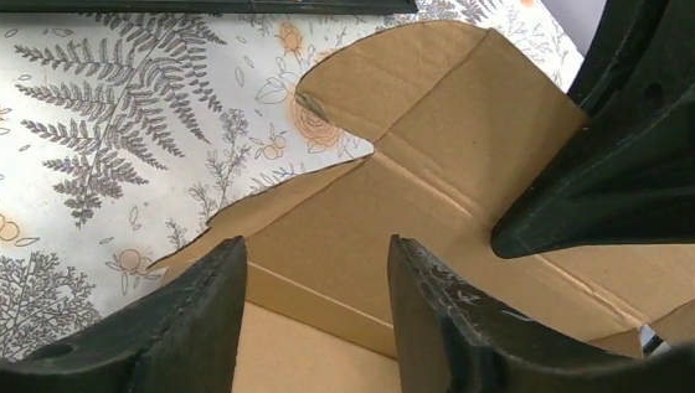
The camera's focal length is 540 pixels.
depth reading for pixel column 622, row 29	150 mm.
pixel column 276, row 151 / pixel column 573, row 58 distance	452 mm.
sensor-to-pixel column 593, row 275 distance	220 mm.
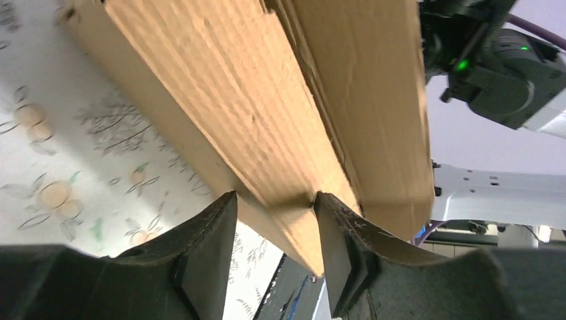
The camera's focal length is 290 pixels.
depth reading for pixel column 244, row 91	114 mm.
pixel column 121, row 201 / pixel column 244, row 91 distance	101 mm.
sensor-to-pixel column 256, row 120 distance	121 mm.
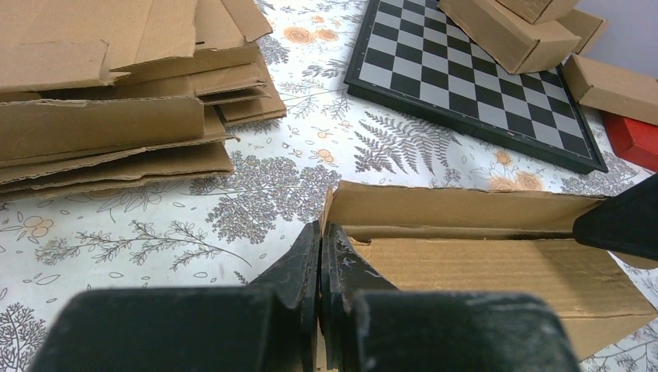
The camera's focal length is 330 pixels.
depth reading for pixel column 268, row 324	33 mm.
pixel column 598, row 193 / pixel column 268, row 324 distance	472 mm.
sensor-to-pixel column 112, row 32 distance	285 mm.
